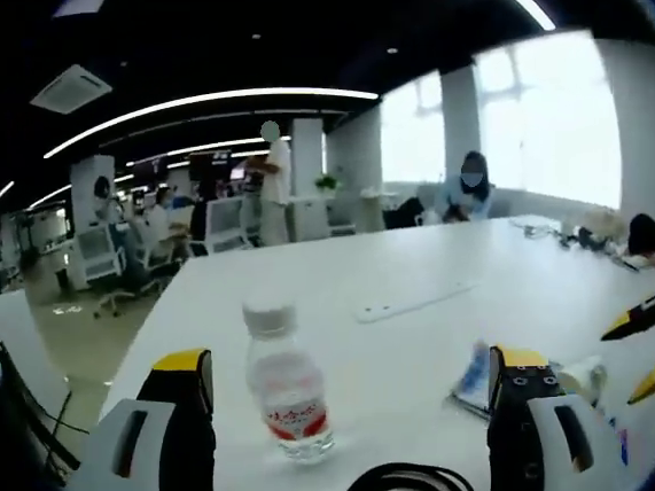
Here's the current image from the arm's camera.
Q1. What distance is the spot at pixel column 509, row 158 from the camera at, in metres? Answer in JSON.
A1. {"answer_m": 1.97}

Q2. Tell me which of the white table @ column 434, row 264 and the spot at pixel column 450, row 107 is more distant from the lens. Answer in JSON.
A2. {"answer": "spot at pixel column 450, row 107"}

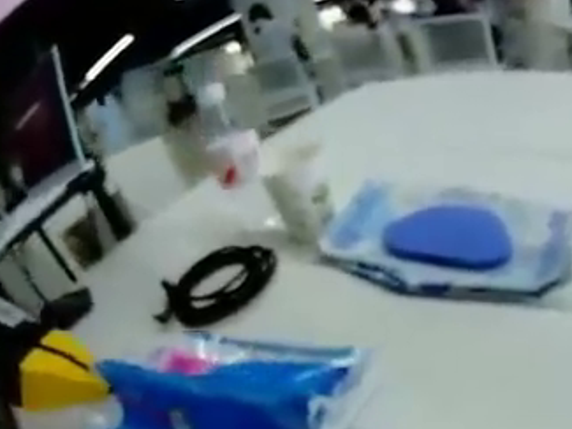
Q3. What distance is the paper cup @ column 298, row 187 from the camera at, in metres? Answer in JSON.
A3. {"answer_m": 0.35}

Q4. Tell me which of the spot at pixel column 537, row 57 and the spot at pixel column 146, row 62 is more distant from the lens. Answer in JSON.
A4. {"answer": "spot at pixel column 146, row 62"}

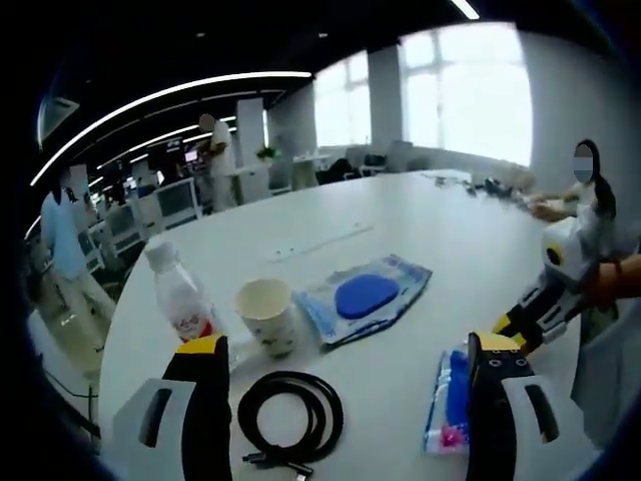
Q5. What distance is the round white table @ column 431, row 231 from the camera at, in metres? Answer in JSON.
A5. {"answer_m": 0.54}

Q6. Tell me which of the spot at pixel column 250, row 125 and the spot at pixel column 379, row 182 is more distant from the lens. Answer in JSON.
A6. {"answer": "spot at pixel column 250, row 125"}

